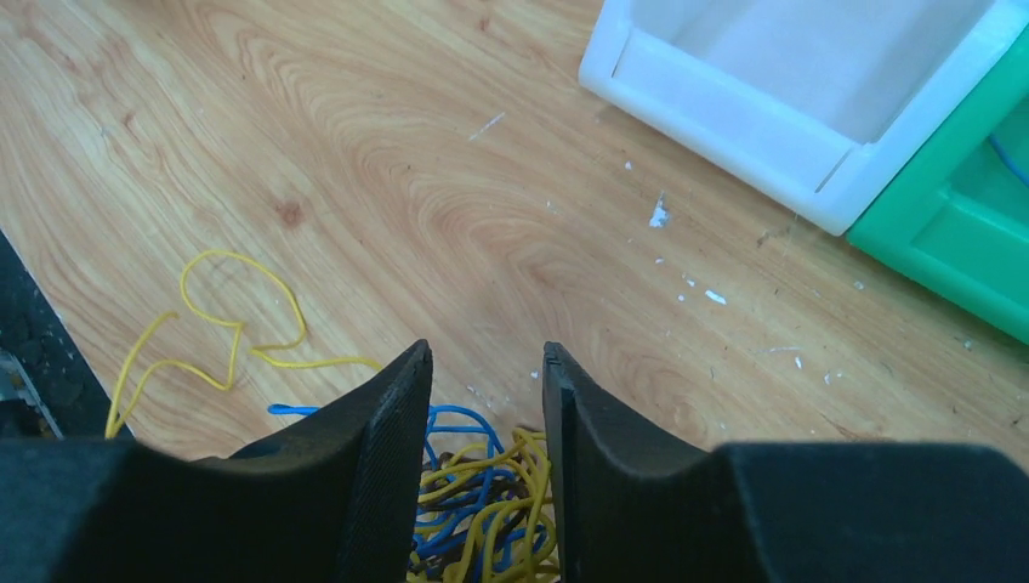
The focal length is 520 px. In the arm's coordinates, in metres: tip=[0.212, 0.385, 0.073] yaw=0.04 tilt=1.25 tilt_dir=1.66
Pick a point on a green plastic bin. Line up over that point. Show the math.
Green plastic bin: at (941, 227)
Going straight down, the gripper lands at: (518, 396)
Gap right in the image ≈ 0.141 m
Gap up in the image ≈ 0.041 m
Image right, in the arm's axes = (cos(yaw), sin(yaw)) = (cos(0.04), sin(0.04)) = (0.999, 0.040)
Image up, in the arm's axes = (-sin(yaw), cos(yaw)) = (-0.040, 0.999)
Move = gap right × image right + gap up × image up = 0.141 × (0.999, 0.040) + 0.041 × (-0.040, 0.999) = (0.139, 0.047) m
Target = tip + move = (0.212, 0.385) + (0.139, 0.047) = (0.351, 0.432) m
Length of the move = √(0.139² + 0.047²) = 0.147 m
Lined up already (within 0.02 m)? 0.147 ≥ 0.02, so no
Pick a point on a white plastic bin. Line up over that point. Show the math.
White plastic bin: at (802, 90)
Going straight down, the gripper lands at: (518, 396)
Gap right in the image ≈ 0.130 m
Gap up in the image ≈ 0.133 m
Image right, in the arm's axes = (cos(yaw), sin(yaw)) = (cos(0.04), sin(0.04)) = (0.999, 0.040)
Image up, in the arm's axes = (-sin(yaw), cos(yaw)) = (-0.040, 0.999)
Move = gap right × image right + gap up × image up = 0.130 × (0.999, 0.040) + 0.133 × (-0.040, 0.999) = (0.125, 0.138) m
Target = tip + move = (0.212, 0.385) + (0.125, 0.138) = (0.337, 0.523) m
Length of the move = √(0.125² + 0.138²) = 0.186 m
Lined up already (within 0.02 m)? 0.186 ≥ 0.02, so no
